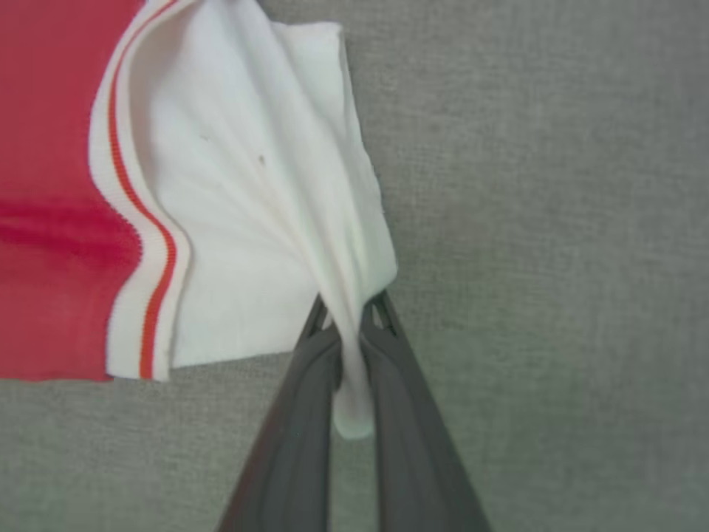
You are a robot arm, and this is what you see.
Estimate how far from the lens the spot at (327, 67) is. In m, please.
0.125 metres
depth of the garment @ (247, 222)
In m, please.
0.121 metres
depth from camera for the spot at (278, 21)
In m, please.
0.128 metres
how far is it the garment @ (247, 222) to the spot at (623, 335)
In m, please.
0.139 metres
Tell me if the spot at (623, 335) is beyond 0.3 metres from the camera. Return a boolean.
false
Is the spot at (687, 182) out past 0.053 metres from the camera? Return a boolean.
true
